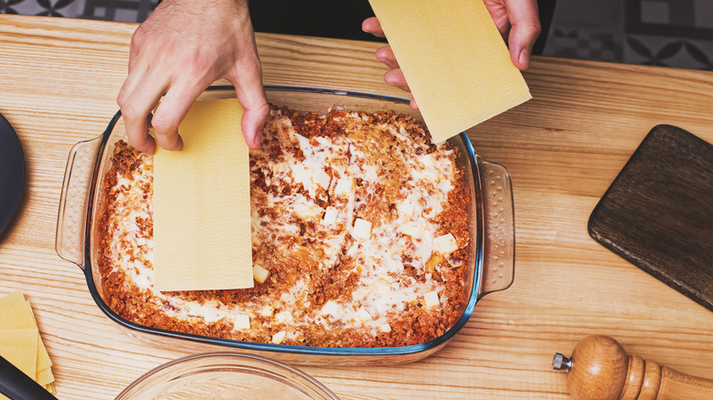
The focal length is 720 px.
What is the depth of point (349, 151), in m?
0.667
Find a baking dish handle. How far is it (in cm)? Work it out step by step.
Location: (497, 228)
Opposite edges: (495, 163), (497, 290)
Size in pixels = sqrt((497 - 495)^2 + (290 - 163)^2) = 127 px
Actual size: about 11.5 cm
Distance from the camera = focal length * actual size / size in pixels = 720 * 11.5 / 127 = 65.2 cm
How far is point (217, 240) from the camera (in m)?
0.606
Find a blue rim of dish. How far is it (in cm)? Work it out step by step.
Location: (298, 348)
Opposite edges: (84, 257), (482, 266)
Size in pixels = sqrt((482 - 84)^2 + (266 - 257)^2) = 398 px
Actual size: about 32.8 cm
Distance from the camera = focal length * actual size / size in pixels = 720 * 32.8 / 398 = 59.3 cm
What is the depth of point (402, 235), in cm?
63.9
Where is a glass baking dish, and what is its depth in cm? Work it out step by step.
Location: (480, 228)
Opposite edges: (59, 221), (513, 239)
Size in pixels = sqrt((513 - 59)^2 + (239 - 221)^2) = 454 px
Actual size: about 40.4 cm
Distance from the camera = focal length * actual size / size in pixels = 720 * 40.4 / 454 = 64.1 cm
